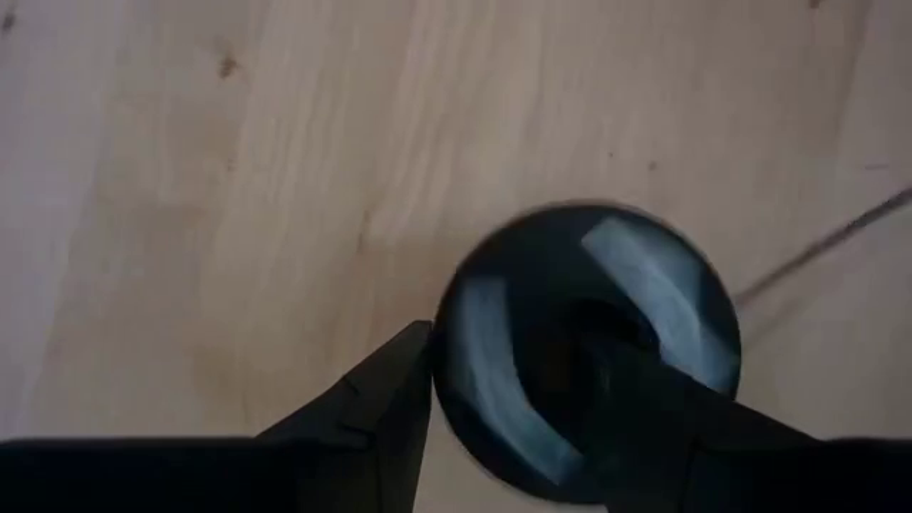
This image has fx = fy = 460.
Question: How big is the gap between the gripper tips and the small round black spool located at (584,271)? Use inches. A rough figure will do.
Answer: Roughly 1 inch

